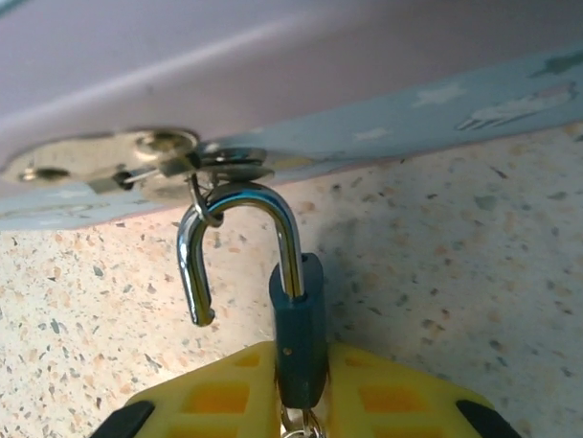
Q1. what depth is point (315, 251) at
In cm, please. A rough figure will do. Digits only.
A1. 10

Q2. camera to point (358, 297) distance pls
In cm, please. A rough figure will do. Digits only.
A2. 9

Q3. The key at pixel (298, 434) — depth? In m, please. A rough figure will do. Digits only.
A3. 0.09

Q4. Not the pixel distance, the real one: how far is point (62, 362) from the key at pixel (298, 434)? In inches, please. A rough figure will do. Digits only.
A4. 3

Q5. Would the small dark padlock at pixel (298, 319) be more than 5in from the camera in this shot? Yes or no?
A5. no

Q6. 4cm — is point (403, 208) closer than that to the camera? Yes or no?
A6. no

